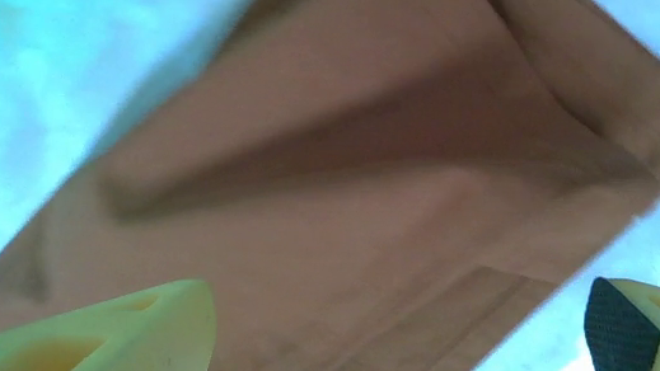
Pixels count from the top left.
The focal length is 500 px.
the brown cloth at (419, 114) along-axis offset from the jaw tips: 11 cm
